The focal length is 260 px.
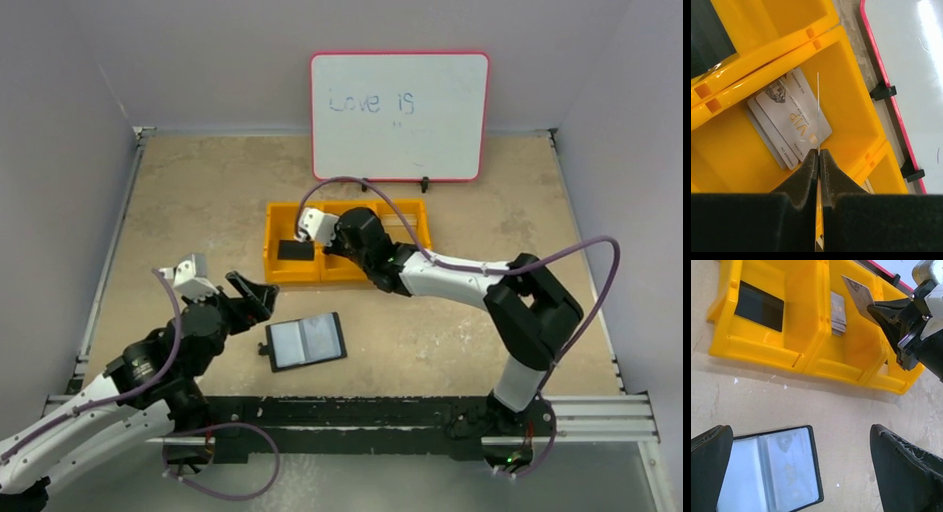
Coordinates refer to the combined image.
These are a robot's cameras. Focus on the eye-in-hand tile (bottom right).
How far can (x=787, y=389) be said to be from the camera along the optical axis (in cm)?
35.4

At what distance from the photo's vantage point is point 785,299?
15.07 inches

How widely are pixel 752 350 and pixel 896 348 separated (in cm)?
17.7

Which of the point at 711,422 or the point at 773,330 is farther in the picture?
the point at 773,330

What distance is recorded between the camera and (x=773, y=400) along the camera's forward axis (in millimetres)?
337

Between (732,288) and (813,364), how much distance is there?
13.6cm

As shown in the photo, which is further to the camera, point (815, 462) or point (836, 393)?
point (836, 393)

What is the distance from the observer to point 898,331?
30.3 cm

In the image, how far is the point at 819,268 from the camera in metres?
0.332

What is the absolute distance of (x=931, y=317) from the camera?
21.2cm

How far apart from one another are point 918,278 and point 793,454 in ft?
0.786

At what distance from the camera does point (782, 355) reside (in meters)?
0.311

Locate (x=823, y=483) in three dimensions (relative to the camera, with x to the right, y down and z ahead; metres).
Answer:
(0.009, 0.137, 0.360)

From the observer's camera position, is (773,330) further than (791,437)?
Yes

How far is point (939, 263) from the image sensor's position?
0.573ft

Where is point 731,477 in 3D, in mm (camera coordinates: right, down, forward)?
(-92, 98, 270)

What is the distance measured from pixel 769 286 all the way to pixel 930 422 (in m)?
0.458
